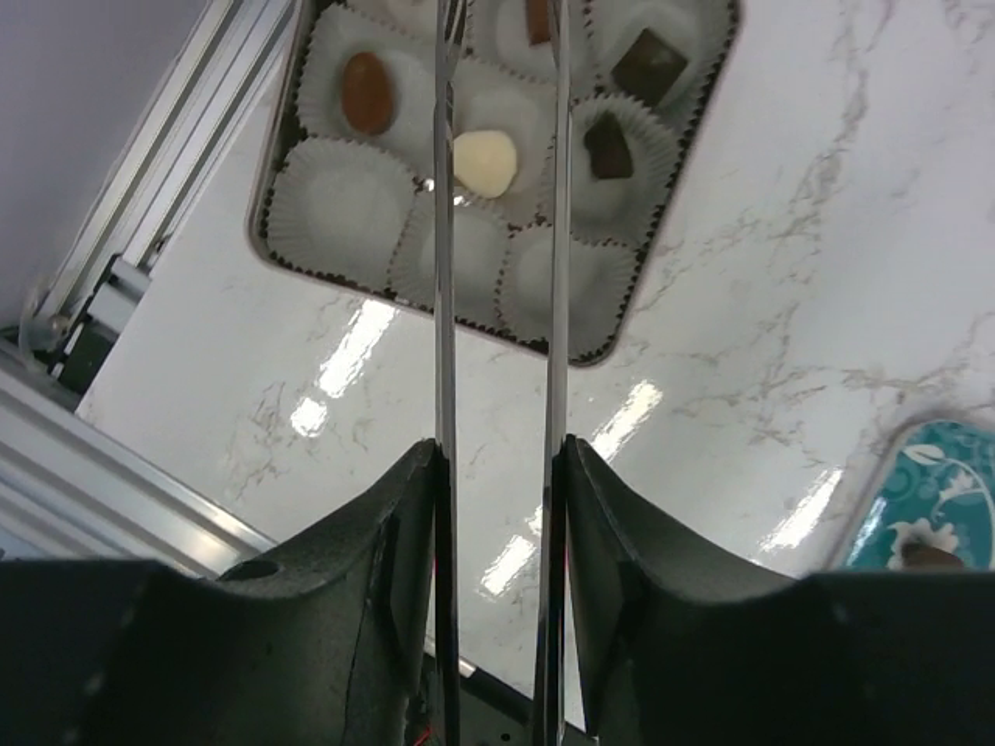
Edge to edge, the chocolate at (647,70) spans 2.7 centimeters.
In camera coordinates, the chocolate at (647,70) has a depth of 28.5 centimeters.
